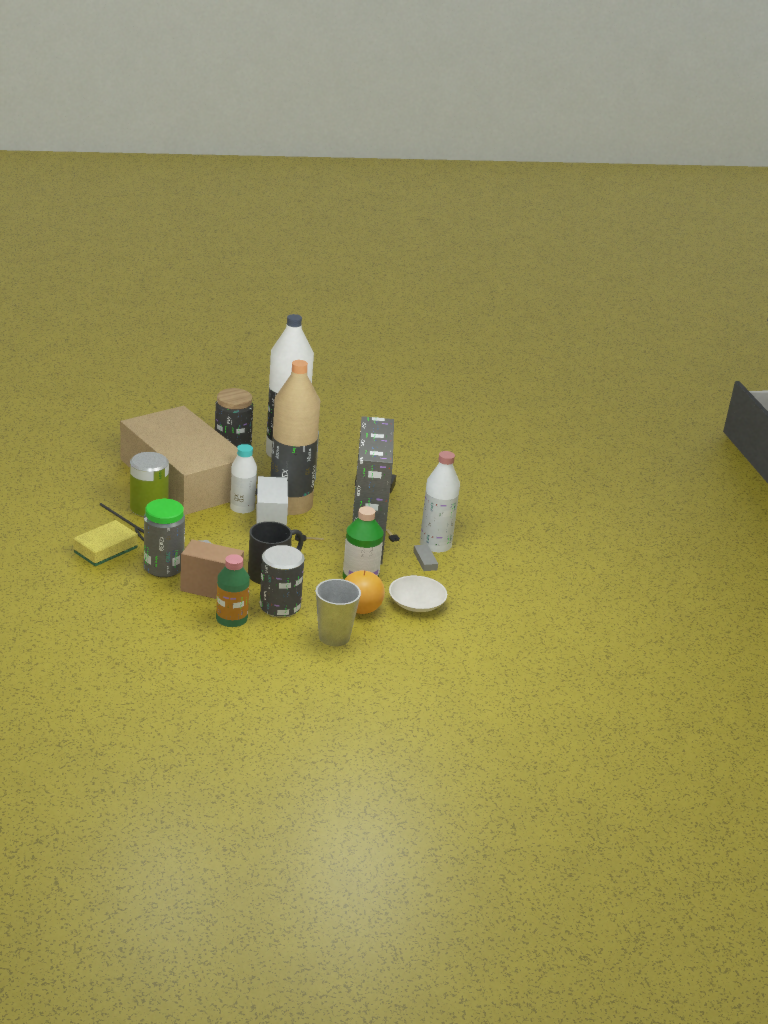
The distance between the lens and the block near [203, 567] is 2.54 metres.
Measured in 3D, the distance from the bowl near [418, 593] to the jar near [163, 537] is 0.48 metres.
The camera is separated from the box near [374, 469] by 2.60 metres.
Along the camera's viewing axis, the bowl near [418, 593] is 2.63 metres out.
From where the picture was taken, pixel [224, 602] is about 2.47 metres away.
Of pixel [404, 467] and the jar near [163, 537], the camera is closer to the jar near [163, 537].
